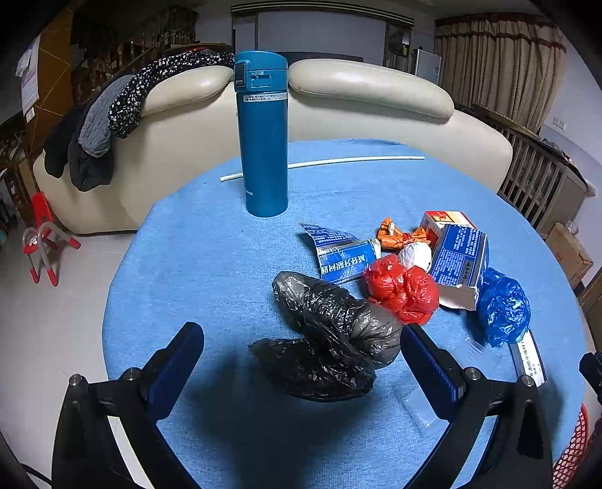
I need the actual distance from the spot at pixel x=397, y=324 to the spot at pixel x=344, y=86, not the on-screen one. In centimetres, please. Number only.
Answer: 60.8
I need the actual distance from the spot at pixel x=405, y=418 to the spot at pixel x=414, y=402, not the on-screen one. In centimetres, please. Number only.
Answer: 1.7
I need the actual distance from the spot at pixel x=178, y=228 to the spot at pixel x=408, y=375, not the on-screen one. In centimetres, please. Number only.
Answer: 34.3
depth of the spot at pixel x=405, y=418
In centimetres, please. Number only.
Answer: 14.4
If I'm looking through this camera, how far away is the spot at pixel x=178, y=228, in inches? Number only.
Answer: 12.0
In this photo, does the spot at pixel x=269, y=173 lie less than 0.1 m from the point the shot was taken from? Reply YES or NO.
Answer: NO
